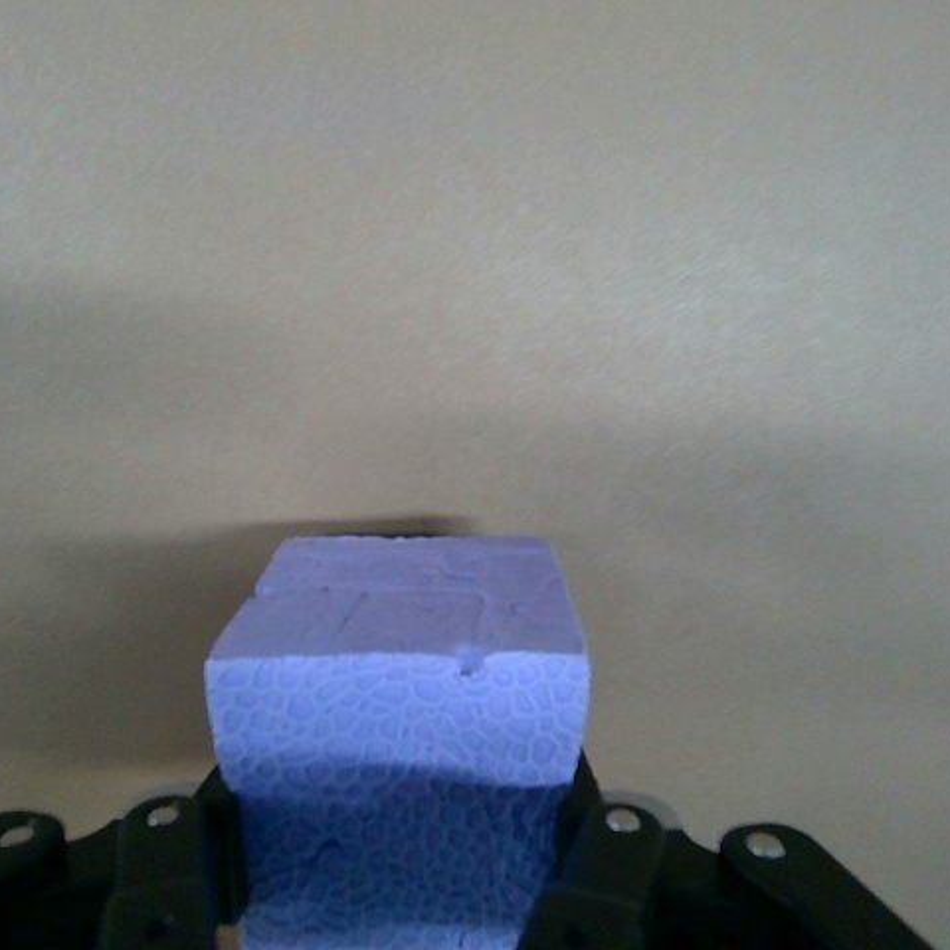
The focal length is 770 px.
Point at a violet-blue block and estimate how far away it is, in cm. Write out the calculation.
Position in the image: (400, 681)
Endpoints: (214, 743), (580, 743)
Apparent size = 580 - 214 = 366 px
Physical size ≈ 5.7 cm
Depth = focal length · physical size / apparent size = 770 · 5.7 / 366 = 12.0 cm
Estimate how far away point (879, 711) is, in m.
0.232
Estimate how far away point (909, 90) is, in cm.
19.4
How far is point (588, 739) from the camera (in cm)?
21.5
